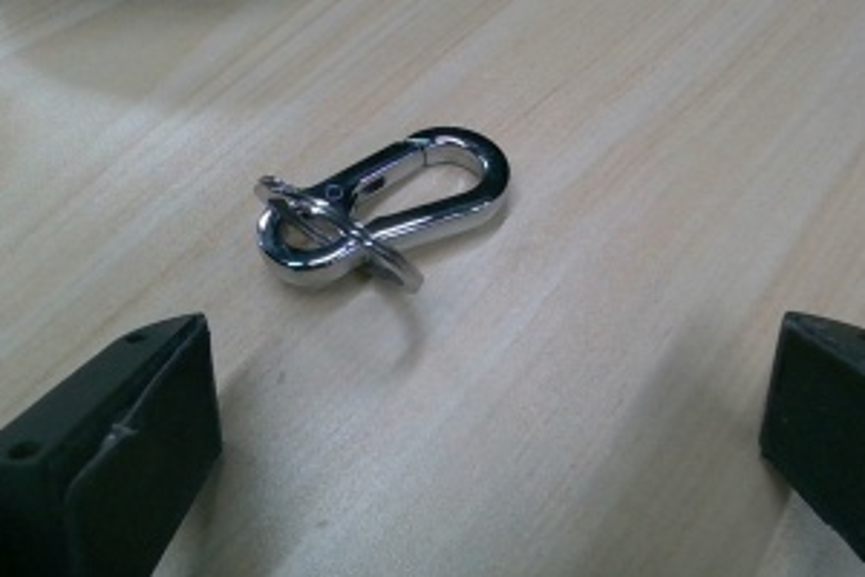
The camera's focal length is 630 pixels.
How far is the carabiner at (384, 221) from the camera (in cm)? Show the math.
Physical size ≈ 4.5 cm
Edges: (267, 256), (505, 185)
Size in pixels = √((505 - 267)² + (256 - 185)²) = 248 px
Distance from the camera = focal length · physical size / size in pixels = 630 · 4.5 / 248 = 11.4 cm
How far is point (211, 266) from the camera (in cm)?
11.4
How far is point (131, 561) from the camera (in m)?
0.07
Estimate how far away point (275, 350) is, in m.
0.11
